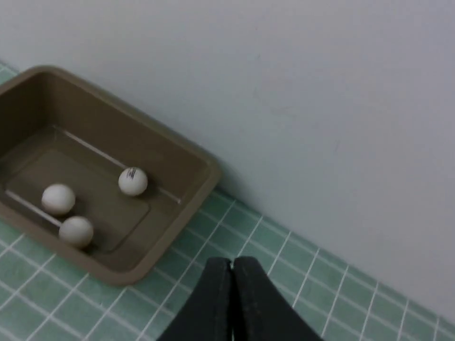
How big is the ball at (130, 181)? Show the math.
True size ≈ 3.6 cm
Edge pixels: (118, 181), (147, 181)
Size in the image = 147 - 118 = 29 px
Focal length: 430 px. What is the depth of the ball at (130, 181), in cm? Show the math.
Depth = focal length · true size / size in the image = 430 · 3.6 / 29 = 53.4 cm
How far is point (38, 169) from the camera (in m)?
0.55
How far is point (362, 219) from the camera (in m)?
0.52
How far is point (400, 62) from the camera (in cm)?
37.2
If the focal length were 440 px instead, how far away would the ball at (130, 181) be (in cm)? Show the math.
Depth = focal length · true size / size in the image = 440 · 3.6 / 29 = 54.6 cm
